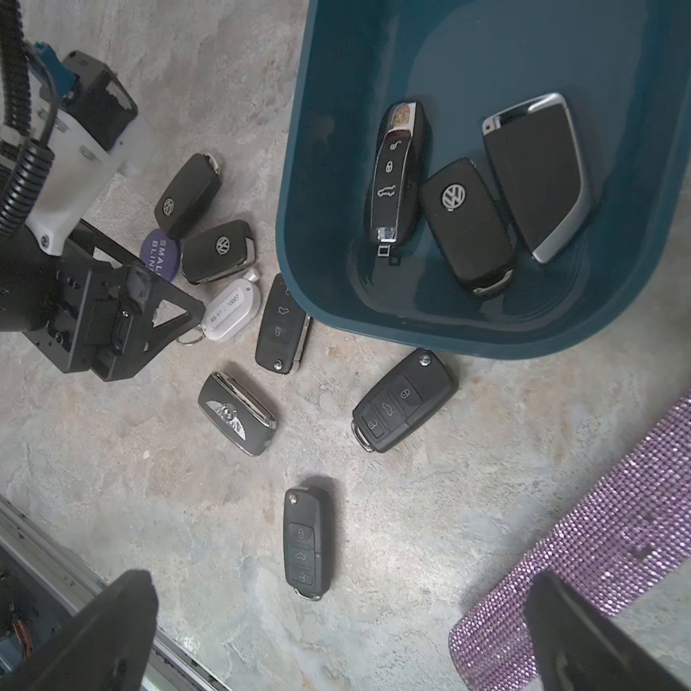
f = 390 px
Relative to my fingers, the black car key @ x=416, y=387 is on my right.
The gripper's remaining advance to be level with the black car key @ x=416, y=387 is 133 mm.
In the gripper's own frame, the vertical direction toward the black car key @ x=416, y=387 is down.
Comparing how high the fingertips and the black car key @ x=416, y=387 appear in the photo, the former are lower.
